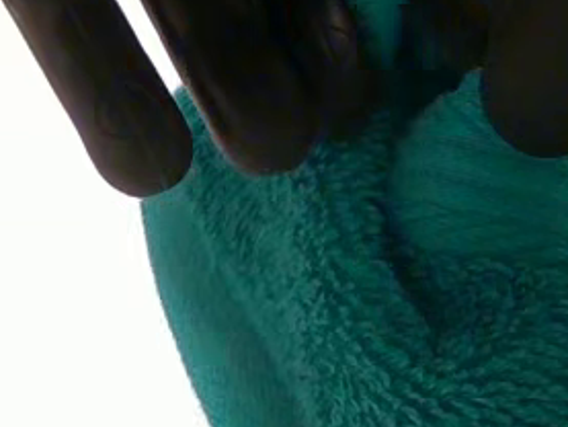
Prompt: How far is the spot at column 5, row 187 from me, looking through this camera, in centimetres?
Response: 34.0 centimetres

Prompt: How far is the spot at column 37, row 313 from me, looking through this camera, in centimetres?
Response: 26.2 centimetres

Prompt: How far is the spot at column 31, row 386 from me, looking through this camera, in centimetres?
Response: 24.0 centimetres

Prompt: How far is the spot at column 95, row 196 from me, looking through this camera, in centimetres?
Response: 28.9 centimetres

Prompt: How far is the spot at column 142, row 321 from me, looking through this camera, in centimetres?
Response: 22.7 centimetres

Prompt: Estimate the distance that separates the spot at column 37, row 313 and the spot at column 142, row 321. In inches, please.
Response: 2.1 inches

